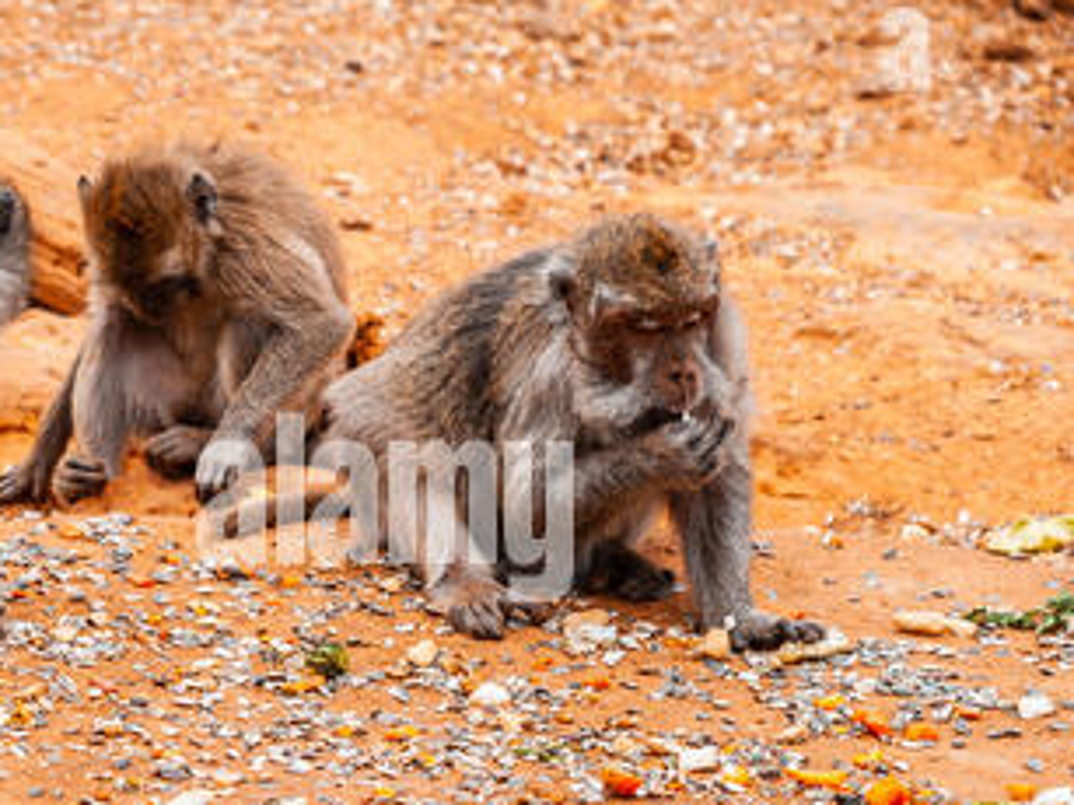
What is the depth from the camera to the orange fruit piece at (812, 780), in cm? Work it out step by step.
Edges: (787, 778), (847, 780)
Physical size across the view: about 19.9 cm
Size in the image = sqrt((847 - 787)^2 + (780 - 778)^2) = 60 px
Focal length: about 1790 px
Depth = focal length * physical size / size in the image = 1790 * 19.9 / 60 = 593.7 cm
